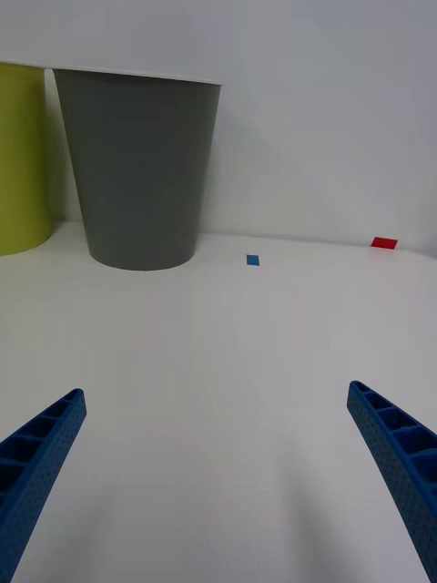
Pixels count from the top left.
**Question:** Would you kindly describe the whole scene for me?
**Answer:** Two blue ribbed gripper fingers reach in from the lower left and right over a white surface. A dark gray tapered container and a partly visible lime green one stand at the back left. A small blue patch and a small red patch lie further to the right, near a plain pale wall.

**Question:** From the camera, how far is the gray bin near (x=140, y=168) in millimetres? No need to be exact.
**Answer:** 416 mm

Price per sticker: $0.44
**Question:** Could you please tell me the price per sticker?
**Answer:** The price per sticker is $0.44.

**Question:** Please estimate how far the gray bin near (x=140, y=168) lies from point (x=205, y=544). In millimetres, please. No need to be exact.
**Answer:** 369 mm

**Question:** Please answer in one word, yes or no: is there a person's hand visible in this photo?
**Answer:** No

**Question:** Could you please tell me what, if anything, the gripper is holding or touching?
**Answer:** Nothing

